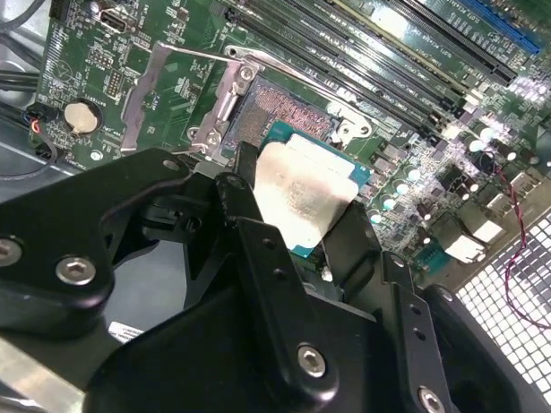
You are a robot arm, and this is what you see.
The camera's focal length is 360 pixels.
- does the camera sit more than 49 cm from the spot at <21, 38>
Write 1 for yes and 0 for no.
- 0
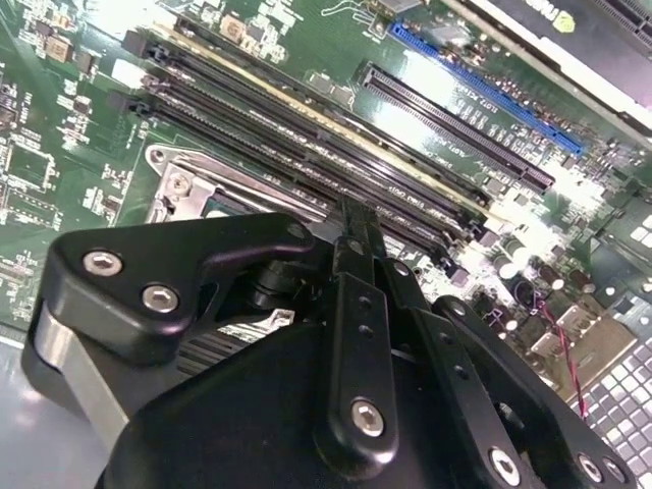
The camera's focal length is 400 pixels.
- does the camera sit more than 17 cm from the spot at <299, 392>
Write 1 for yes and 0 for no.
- 0
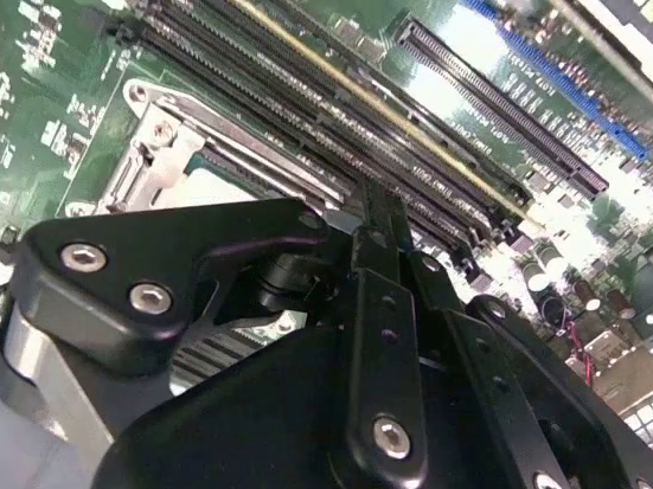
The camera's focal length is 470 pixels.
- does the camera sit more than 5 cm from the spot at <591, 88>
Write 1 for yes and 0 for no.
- 1
